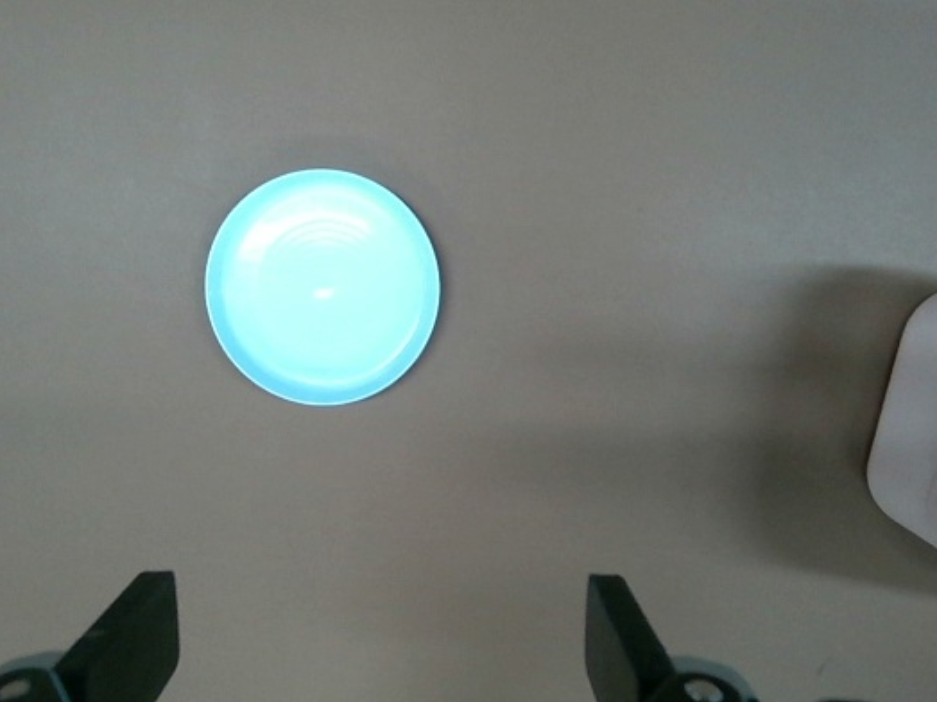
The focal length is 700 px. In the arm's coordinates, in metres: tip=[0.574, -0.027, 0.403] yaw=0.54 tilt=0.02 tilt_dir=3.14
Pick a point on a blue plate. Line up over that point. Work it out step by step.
Blue plate: at (321, 280)
Going straight down, the gripper lands at: (423, 389)
Offset right in the image ≈ -0.080 m
Offset up in the image ≈ 0.091 m
Image right, in the arm's axes = (cos(yaw), sin(yaw)) = (cos(0.54), sin(0.54)) = (0.858, 0.514)
Image up, in the arm's axes = (-sin(yaw), cos(yaw)) = (-0.514, 0.858)
Move = offset right × image right + offset up × image up = -0.080 × (0.858, 0.514) + 0.091 × (-0.514, 0.858) = (-0.115, 0.037) m
Goal = tip + move = (0.574, -0.027) + (-0.115, 0.037) = (0.459, 0.010) m
Length of the move = √((-0.115)² + 0.037²) = 0.121 m
Lined up to begin with (within 0.02 m)? 0.121 ≥ 0.02, so no
